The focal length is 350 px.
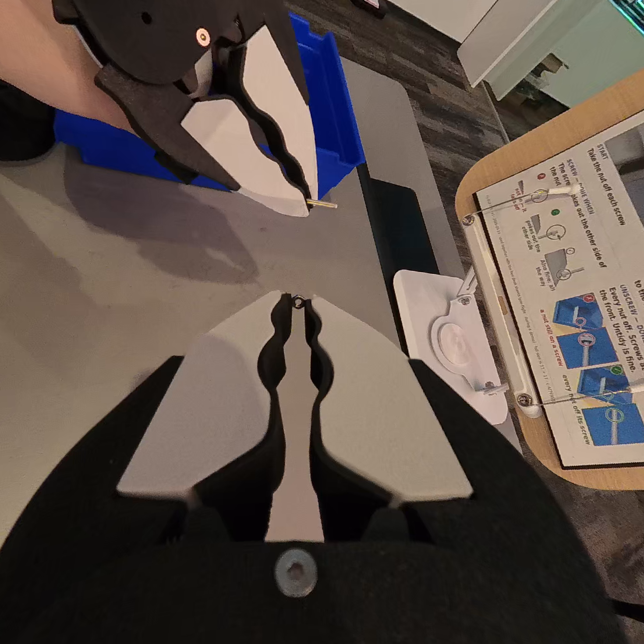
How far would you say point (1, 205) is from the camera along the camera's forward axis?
288mm

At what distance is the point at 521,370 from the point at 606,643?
31.8 cm

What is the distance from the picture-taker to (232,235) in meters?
0.399

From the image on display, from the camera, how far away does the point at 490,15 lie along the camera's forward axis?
2845mm

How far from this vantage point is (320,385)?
97mm

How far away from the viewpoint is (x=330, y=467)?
0.223ft

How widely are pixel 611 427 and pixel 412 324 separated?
0.767ft

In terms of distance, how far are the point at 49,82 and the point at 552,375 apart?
1.332 feet

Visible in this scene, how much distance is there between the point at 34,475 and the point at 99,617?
0.914 ft

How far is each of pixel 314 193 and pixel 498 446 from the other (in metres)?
0.185

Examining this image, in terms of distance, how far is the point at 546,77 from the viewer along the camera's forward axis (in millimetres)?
3265

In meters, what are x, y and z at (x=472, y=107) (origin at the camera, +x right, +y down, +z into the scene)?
(1.130, -1.641, 2.834)

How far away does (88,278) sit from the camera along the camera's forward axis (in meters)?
0.305

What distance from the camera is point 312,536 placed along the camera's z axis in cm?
32.6

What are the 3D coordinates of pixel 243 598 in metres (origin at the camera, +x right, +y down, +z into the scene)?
(-0.011, 0.036, 0.045)

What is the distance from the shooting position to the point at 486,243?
38.4cm

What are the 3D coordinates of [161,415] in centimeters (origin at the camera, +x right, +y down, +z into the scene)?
(-3.5, 2.1, 7.4)
